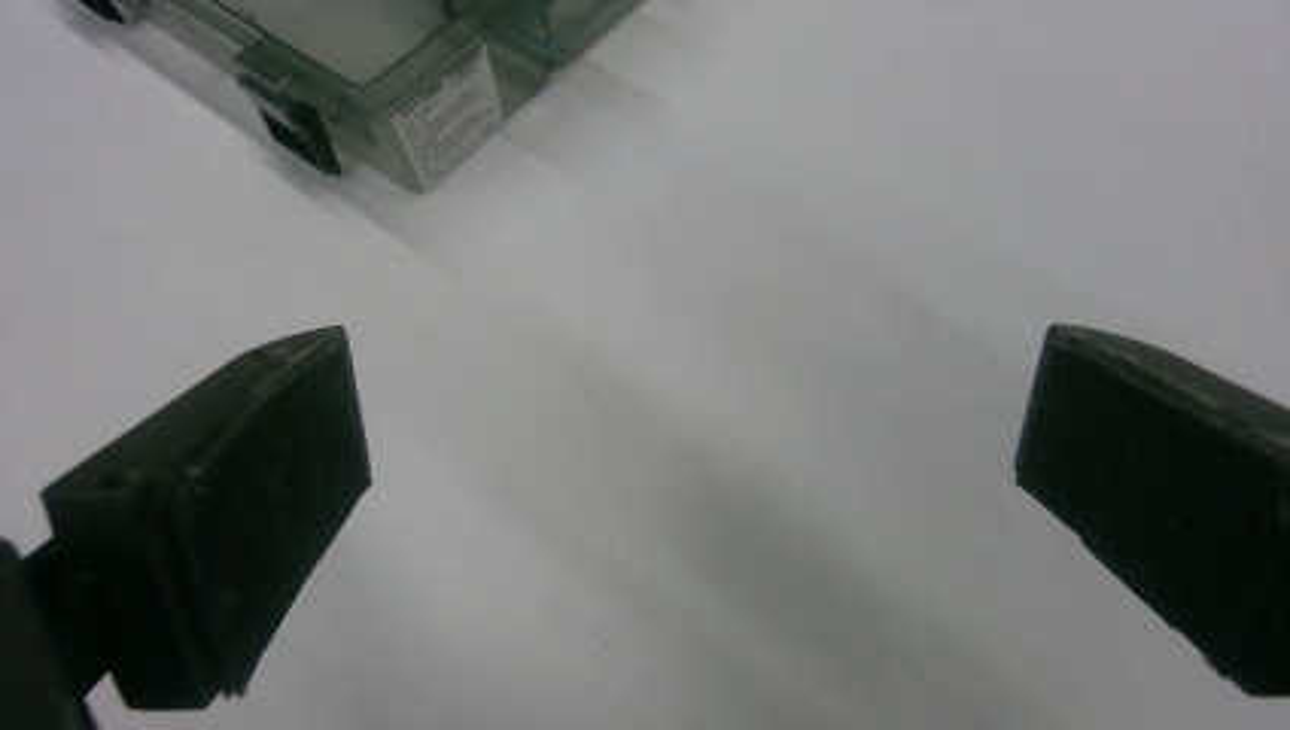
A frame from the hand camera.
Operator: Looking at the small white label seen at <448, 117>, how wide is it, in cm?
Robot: approximately 3.3 centimetres
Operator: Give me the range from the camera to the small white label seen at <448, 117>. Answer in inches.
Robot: approximately 7.2 inches
